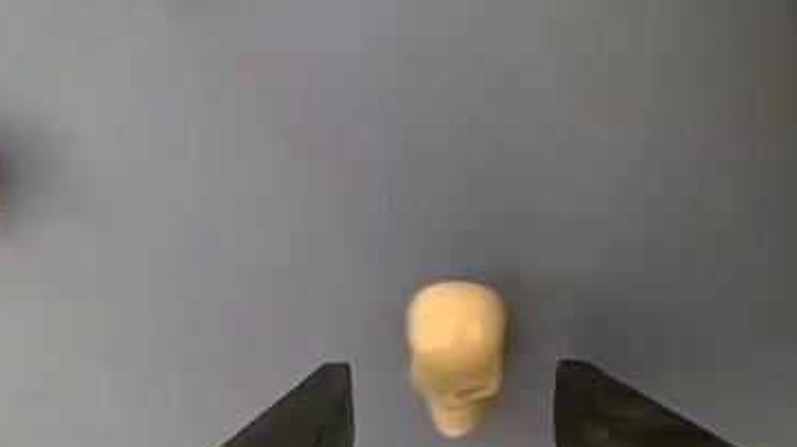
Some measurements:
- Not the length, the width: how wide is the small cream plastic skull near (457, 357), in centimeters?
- 1.3 centimeters
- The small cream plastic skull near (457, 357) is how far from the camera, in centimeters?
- 10.5 centimeters
